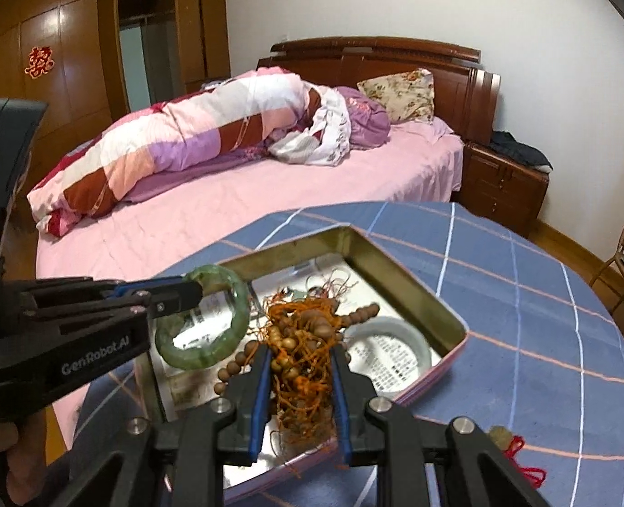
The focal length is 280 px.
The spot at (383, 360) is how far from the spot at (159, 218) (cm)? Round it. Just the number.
66

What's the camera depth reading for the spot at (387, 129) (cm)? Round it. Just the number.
112

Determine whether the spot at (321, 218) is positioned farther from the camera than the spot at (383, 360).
yes

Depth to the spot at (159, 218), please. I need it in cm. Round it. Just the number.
64

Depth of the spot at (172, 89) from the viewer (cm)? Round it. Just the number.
226

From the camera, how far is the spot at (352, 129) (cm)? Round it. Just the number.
102

